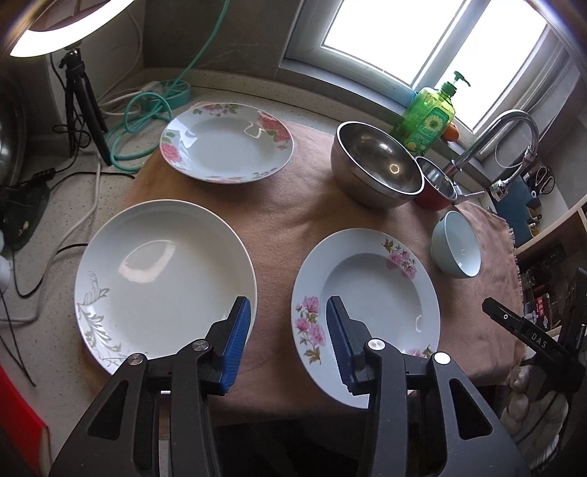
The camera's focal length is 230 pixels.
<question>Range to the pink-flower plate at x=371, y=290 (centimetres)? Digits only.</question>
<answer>24.8</answer>
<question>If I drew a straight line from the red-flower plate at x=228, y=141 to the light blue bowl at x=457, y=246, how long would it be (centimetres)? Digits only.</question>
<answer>40.6</answer>
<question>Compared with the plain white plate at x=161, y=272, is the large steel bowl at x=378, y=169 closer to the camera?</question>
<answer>No</answer>
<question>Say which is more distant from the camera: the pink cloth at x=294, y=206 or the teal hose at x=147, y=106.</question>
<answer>teal hose</answer>
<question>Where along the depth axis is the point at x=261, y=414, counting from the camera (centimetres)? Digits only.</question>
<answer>17.0</answer>
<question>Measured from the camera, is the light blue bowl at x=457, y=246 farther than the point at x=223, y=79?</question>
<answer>No</answer>
